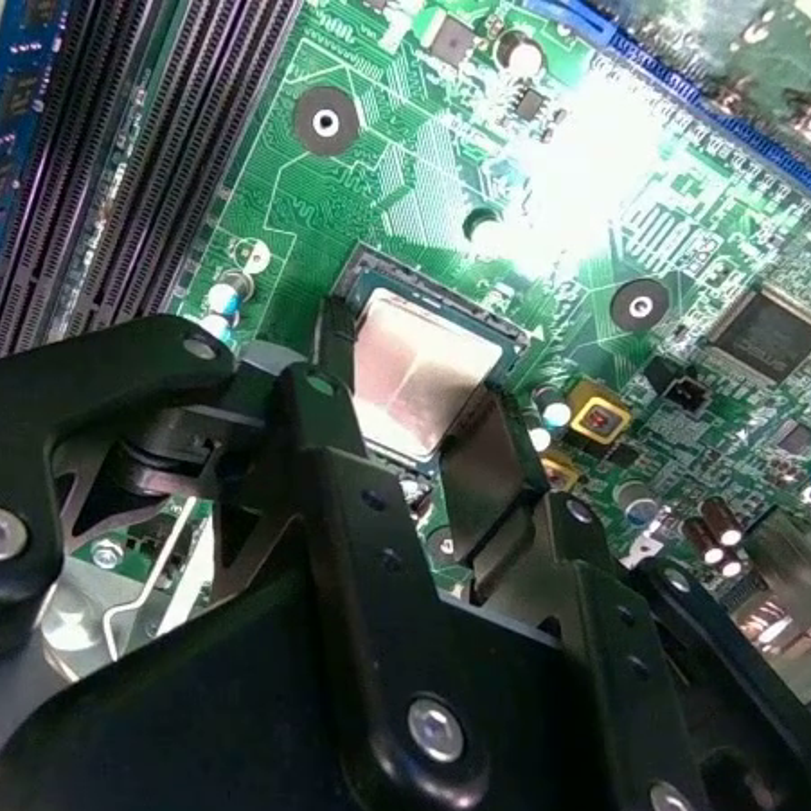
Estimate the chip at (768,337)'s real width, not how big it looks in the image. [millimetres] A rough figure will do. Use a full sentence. The chip at (768,337) is approximately 16 mm in width.
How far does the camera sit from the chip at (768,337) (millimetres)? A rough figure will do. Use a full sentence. The estimated depth of the chip at (768,337) from the camera is 154 mm.
